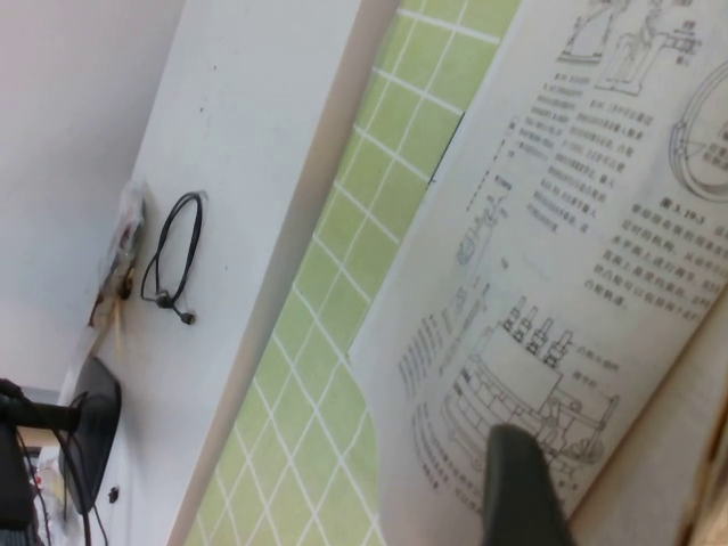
(1) Depth of the point at (x=112, y=130) from the viewer?
Solution: roughly 112.4 cm
(2) Which is the more faraway one, the point at (x=350, y=254) or the point at (x=114, y=73)?
Solution: the point at (x=114, y=73)
(3) Which one's further back, the point at (x=287, y=401) or the point at (x=251, y=255)?
Solution: the point at (x=251, y=255)
(4) Which is the far one, the point at (x=88, y=262) or the point at (x=164, y=229)?
Solution: the point at (x=88, y=262)
